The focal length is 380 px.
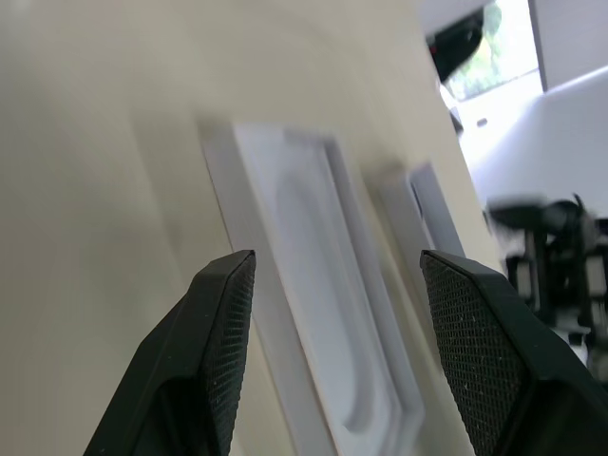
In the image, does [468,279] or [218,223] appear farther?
[218,223]

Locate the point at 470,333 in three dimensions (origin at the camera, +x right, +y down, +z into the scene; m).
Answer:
(0.033, 0.021, 0.075)

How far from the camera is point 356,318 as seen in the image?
0.236 metres

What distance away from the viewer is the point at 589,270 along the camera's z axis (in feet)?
0.663

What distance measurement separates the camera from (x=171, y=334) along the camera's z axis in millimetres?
65

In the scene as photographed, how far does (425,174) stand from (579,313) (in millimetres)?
202

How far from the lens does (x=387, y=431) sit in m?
0.228

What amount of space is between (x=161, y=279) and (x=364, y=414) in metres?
0.146

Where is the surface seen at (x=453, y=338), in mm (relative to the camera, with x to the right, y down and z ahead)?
(33, 24, 83)

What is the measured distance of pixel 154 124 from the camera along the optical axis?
0.493ft

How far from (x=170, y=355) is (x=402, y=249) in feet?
0.956

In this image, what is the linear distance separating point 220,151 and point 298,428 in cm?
12.5

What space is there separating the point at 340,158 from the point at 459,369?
0.201m

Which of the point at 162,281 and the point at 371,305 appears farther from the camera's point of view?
the point at 371,305

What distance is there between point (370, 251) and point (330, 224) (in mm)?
38

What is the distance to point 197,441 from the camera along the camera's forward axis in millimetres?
64

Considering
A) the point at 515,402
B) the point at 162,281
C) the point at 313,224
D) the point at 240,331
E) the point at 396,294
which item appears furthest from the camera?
the point at 396,294

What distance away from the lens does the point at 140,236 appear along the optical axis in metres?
0.132

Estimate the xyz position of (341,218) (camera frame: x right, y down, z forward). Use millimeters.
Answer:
(25, -8, 254)

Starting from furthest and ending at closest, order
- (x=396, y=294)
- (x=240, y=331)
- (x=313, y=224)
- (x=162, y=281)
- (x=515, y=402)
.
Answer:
(x=396, y=294) > (x=313, y=224) > (x=162, y=281) > (x=240, y=331) > (x=515, y=402)

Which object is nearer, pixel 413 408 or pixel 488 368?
pixel 488 368

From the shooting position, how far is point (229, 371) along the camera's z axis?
0.074 m

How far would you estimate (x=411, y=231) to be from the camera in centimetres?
33.0
